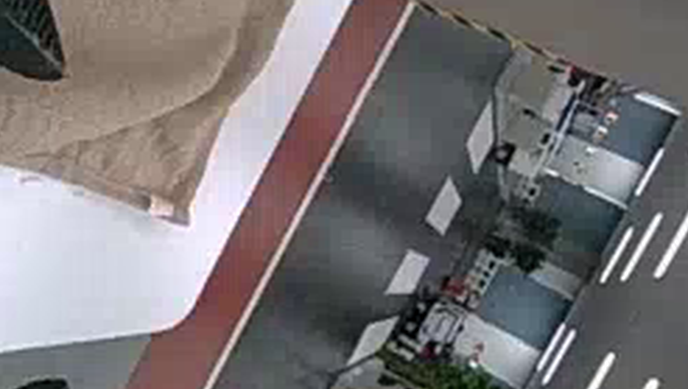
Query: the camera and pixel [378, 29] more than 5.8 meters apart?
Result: No.
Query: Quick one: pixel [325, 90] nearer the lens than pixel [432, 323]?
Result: Yes.
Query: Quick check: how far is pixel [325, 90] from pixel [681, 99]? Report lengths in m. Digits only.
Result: 1.52
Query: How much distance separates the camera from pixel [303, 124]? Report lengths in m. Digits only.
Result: 2.77
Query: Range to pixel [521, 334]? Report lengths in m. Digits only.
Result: 14.13
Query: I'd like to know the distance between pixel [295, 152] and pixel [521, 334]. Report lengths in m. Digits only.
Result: 12.56
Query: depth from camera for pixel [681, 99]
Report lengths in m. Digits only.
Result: 2.66
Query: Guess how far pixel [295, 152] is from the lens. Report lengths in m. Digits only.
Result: 2.85
